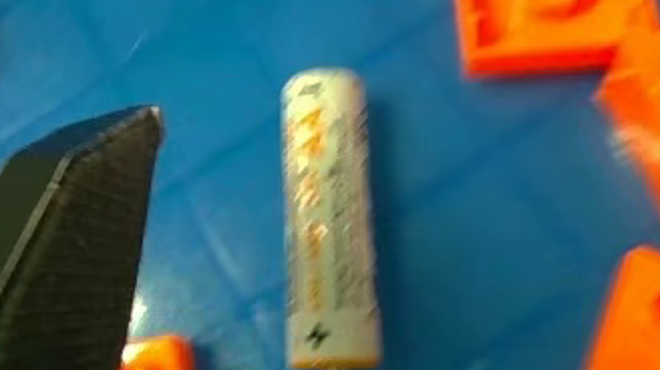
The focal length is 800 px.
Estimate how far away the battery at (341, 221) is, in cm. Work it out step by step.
Real size: about 1.4 cm
Edge pixels: (286, 222), (372, 221)
Size in the image = sqrt((372 - 286)^2 + (222 - 221)^2) = 86 px
Distance = focal length * real size / size in the image = 800 * 1.4 / 86 = 13.0 cm
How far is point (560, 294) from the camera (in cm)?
12.3
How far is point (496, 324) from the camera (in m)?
0.123
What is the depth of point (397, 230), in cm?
13.2
